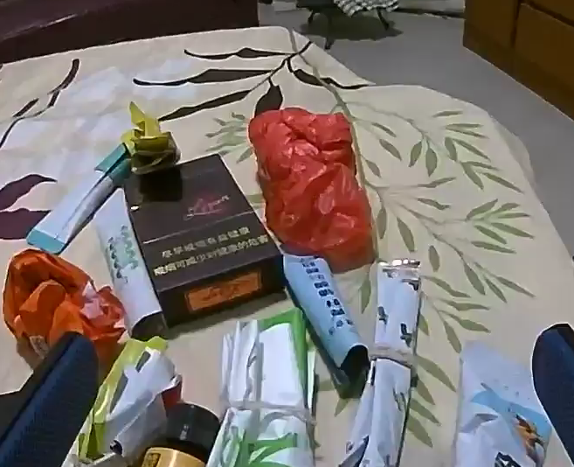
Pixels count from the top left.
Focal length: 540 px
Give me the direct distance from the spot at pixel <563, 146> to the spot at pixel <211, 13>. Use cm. 125.9 cm
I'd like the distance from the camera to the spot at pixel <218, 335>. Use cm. 22.0 cm
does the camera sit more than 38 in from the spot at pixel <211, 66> no
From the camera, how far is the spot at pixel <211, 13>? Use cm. 178.4 cm
